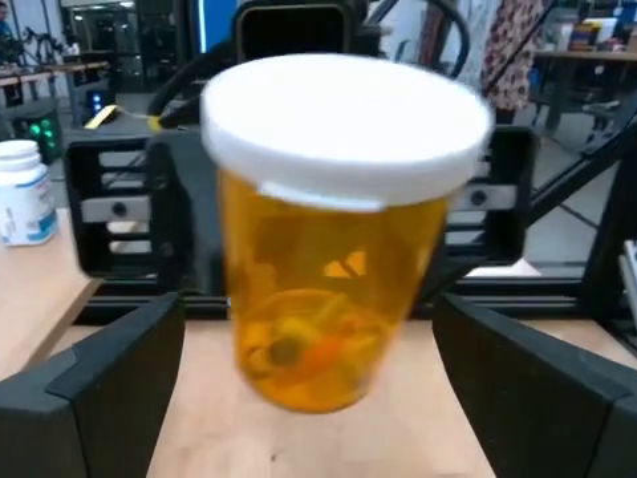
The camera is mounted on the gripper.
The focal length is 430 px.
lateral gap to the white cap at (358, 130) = Right: 0.003 meters
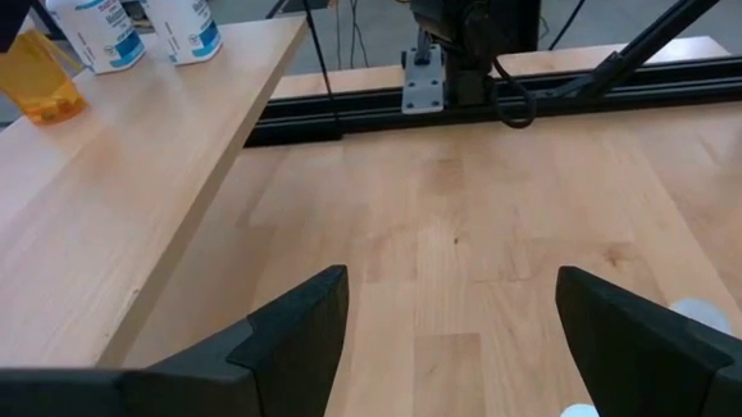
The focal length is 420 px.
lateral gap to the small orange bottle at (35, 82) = Left: 0.278 meters
